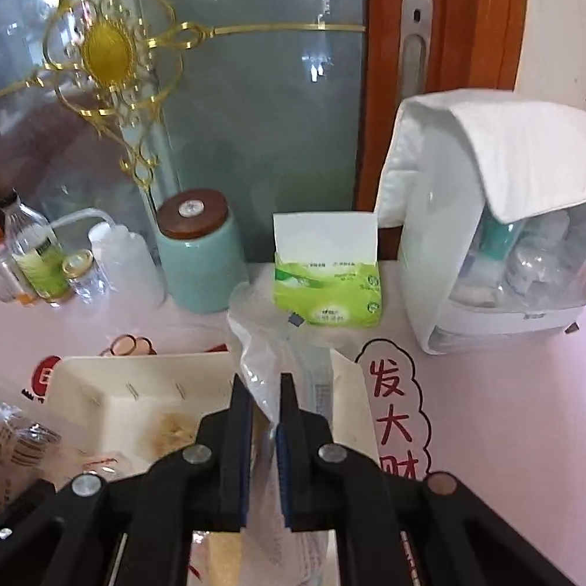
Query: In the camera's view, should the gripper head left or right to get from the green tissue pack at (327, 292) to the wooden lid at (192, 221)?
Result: left
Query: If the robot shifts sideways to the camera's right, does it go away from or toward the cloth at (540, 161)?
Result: toward
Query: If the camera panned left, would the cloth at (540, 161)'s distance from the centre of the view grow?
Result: yes
